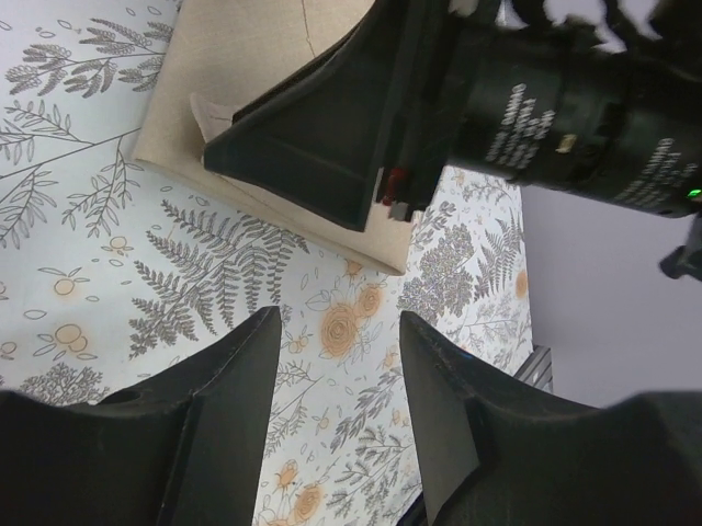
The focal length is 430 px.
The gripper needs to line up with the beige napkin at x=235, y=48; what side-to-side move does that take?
64 millimetres to the left
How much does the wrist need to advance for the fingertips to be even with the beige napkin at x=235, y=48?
~182 millimetres
